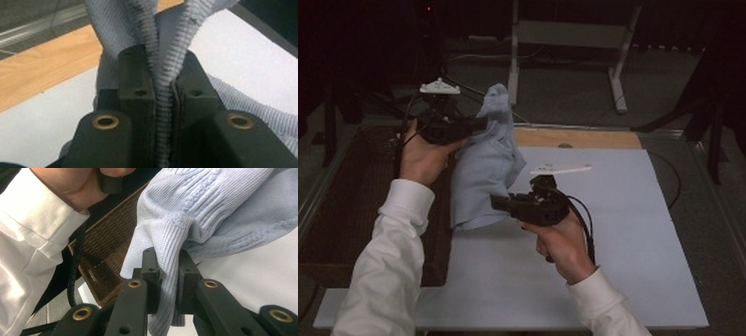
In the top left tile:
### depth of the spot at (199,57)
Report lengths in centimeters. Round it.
53

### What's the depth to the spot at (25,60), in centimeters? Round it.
47

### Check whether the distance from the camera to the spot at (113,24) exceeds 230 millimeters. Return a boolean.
False

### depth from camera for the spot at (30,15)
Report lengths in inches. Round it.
55

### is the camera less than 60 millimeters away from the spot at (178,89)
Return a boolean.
False

